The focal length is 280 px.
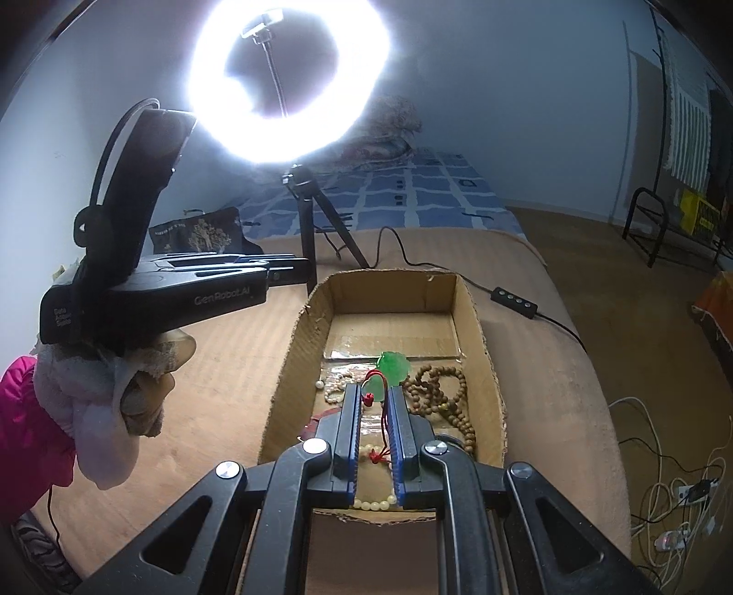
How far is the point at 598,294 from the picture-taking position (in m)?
0.843

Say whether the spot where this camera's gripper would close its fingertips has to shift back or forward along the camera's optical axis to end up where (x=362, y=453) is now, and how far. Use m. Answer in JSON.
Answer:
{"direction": "forward", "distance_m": 0.097}

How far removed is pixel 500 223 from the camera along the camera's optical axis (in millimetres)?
575

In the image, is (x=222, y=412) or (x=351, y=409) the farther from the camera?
(x=222, y=412)

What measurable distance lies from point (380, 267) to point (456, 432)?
30.0 cm

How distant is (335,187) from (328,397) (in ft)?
2.602

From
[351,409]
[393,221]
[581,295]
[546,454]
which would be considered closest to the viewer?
[351,409]

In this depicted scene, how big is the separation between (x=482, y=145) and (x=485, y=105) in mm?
241

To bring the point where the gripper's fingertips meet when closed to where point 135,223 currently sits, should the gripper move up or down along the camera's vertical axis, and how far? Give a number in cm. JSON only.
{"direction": "up", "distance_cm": 7.5}

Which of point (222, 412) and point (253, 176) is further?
point (253, 176)

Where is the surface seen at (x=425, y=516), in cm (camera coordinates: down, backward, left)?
(11.9, -13.7, -3.4)

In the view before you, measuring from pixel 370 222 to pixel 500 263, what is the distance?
315mm

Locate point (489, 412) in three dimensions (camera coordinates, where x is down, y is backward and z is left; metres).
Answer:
(0.075, -0.202, -0.096)

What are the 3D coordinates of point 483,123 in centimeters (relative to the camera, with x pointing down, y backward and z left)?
(-104.7, -115.6, -61.1)

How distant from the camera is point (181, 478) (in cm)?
21.2

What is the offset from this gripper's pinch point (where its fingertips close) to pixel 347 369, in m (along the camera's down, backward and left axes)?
(0.018, -0.173, 0.025)

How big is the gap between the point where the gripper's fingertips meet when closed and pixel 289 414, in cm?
13.0

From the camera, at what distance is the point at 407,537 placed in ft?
0.571

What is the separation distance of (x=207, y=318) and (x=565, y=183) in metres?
1.903

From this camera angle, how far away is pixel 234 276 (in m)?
0.117

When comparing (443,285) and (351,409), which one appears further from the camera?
(443,285)

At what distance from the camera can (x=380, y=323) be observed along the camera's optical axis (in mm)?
347

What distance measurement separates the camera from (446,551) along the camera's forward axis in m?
0.040

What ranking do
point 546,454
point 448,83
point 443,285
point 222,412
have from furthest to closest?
point 448,83, point 443,285, point 222,412, point 546,454

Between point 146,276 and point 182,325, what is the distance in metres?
0.028

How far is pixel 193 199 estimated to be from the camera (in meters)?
0.792

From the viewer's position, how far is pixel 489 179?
1.375m
